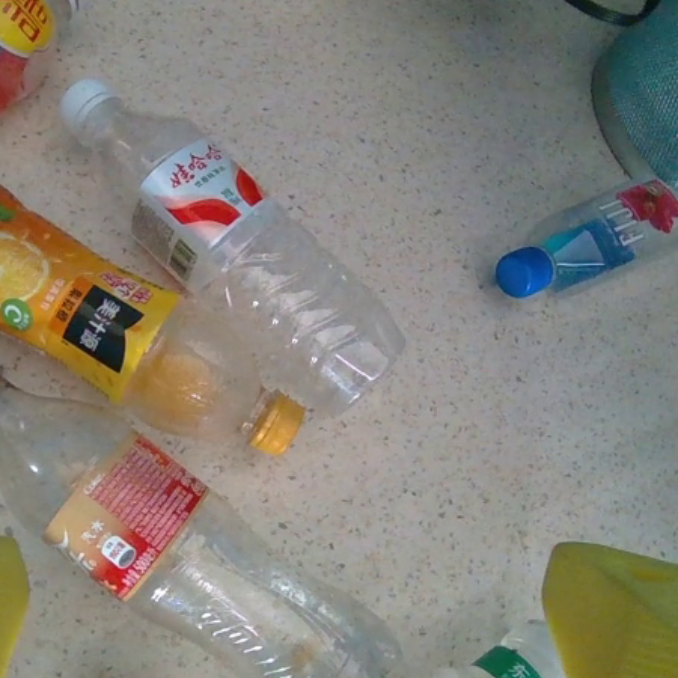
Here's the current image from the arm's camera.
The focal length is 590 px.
Would a hand coming straight in from the right edge of the frame pass the white-capped bottle near (229, 237)'s horizontal position before reaching the orange juice bottle near (48, 297)'s? Answer: yes
If the white-capped bottle near (229, 237) were nudged slightly to the right from the camera's view, would the white-capped bottle near (229, 237) and the orange juice bottle near (48, 297) end up closer together or further apart? Answer: further apart
